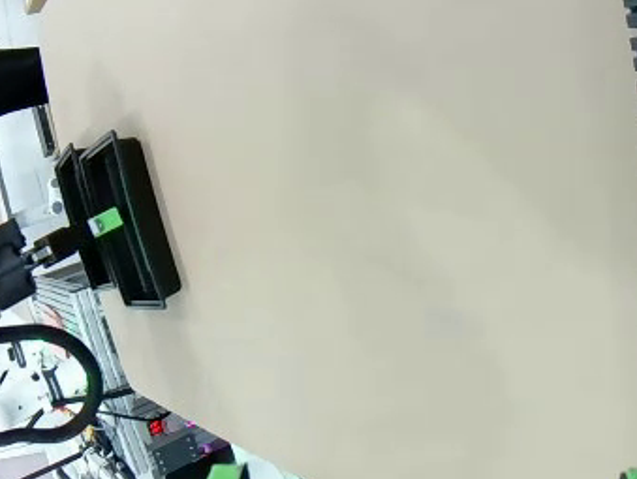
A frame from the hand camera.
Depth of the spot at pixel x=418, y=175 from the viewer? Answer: Roughly 0.357 m
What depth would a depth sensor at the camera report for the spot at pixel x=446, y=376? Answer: Roughly 0.384 m
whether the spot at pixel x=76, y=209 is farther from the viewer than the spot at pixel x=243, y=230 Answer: Yes
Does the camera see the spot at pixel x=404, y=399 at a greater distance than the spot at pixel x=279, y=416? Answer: No
